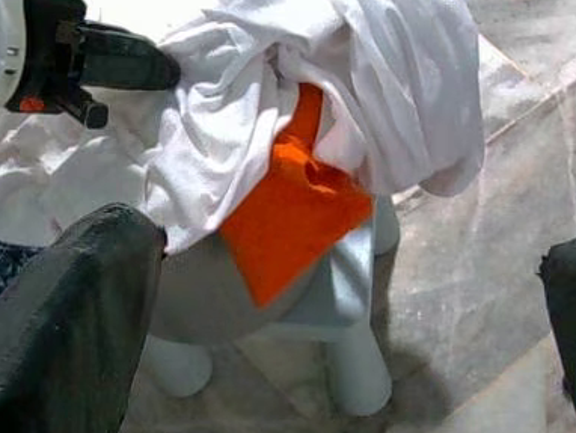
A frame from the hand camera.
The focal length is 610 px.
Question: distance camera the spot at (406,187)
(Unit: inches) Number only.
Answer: 15.4

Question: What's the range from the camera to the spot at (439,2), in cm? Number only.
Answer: 36.2

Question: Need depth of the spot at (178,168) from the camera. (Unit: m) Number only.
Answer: 0.329

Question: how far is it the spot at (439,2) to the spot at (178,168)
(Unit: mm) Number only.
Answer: 181

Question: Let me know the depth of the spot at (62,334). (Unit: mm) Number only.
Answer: 66

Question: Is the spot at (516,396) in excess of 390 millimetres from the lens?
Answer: yep

